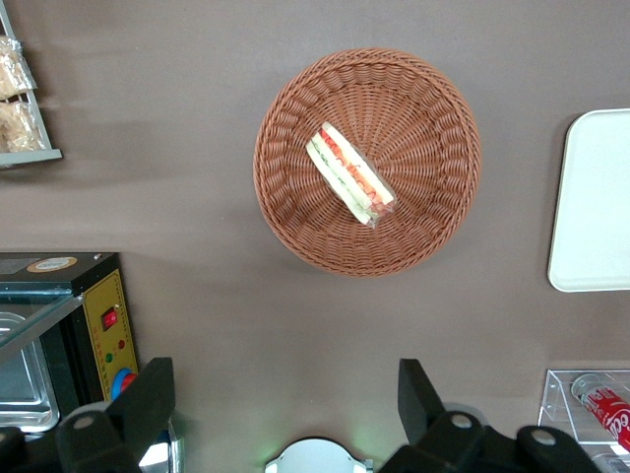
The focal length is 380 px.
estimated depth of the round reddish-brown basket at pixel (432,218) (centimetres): 53.7
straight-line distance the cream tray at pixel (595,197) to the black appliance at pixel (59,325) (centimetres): 75.4
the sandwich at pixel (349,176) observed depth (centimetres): 45.8
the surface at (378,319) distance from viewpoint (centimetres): 62.0
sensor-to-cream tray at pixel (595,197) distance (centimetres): 54.6
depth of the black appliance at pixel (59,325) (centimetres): 48.9
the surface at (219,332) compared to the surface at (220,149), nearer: surface at (220,149)
